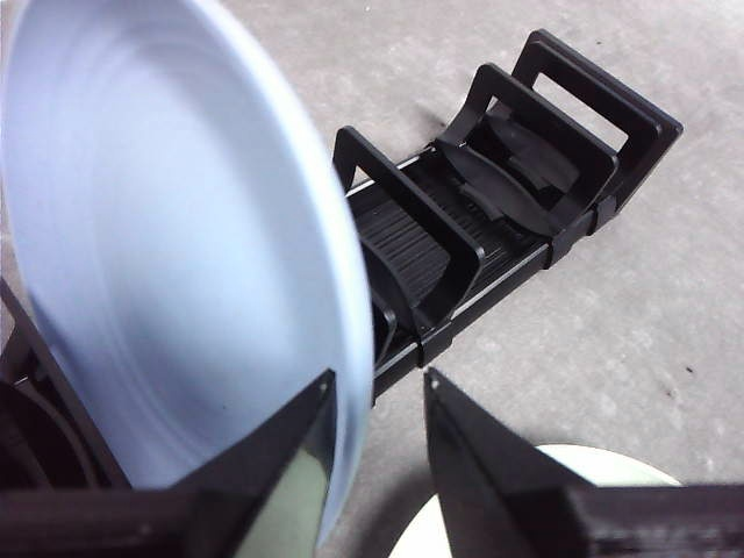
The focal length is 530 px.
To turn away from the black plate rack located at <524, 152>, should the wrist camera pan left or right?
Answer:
Left
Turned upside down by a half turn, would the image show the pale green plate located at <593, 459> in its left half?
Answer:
Yes
